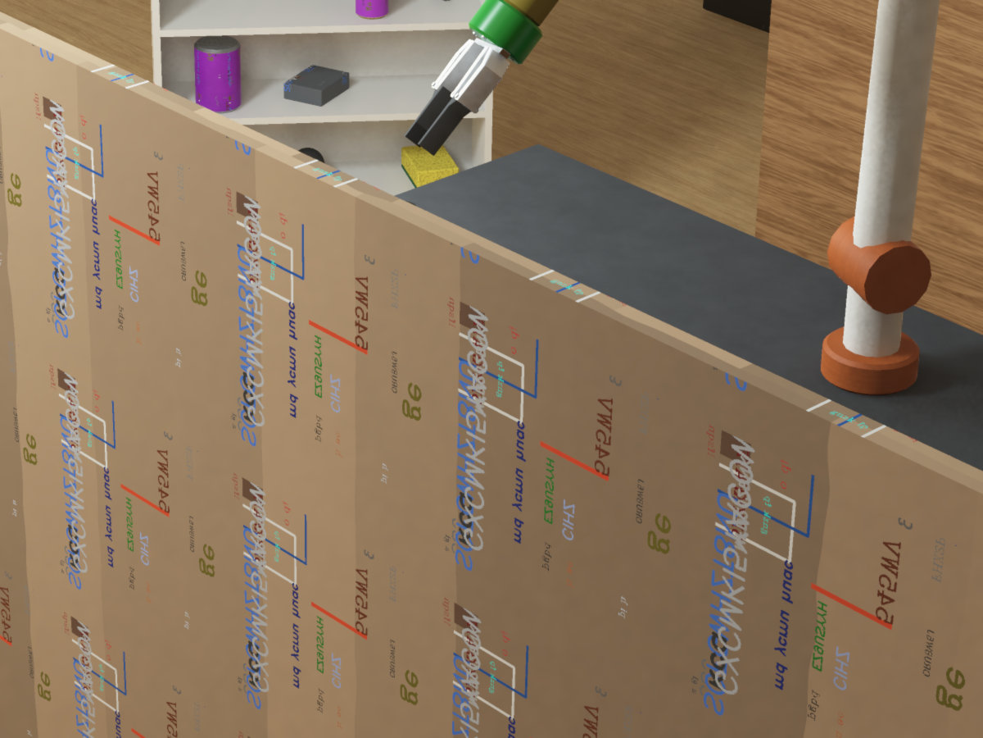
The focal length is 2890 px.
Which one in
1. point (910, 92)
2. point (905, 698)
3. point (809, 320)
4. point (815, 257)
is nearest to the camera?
point (905, 698)

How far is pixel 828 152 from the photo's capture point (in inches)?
186.45

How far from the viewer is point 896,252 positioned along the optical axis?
281.3 centimetres

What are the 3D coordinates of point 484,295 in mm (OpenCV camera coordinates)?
(-4, -46, 1813)

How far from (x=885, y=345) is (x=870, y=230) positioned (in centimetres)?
12.6

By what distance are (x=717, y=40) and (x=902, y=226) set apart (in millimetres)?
3120

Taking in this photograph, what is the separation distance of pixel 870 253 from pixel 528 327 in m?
1.09

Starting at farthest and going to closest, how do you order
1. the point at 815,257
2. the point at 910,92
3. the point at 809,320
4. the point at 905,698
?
1. the point at 815,257
2. the point at 809,320
3. the point at 910,92
4. the point at 905,698

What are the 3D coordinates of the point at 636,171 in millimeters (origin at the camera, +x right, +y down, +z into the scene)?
(267, -361, 5291)

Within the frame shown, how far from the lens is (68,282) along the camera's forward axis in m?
2.17

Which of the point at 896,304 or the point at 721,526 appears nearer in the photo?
the point at 721,526

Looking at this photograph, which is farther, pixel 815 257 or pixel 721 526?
pixel 815 257

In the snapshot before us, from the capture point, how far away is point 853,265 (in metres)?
2.84

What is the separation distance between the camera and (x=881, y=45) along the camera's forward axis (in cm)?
274.1

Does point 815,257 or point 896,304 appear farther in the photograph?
point 815,257

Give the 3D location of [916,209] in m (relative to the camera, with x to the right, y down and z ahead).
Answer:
(0.682, -0.256, 4.633)

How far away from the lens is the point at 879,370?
2.86 metres

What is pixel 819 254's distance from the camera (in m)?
4.82

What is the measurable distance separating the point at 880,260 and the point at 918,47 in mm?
216

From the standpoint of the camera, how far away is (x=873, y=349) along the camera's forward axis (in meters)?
2.88

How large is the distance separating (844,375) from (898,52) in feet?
1.11

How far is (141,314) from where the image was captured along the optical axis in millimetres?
2112

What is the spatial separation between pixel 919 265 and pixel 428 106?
1.748 ft
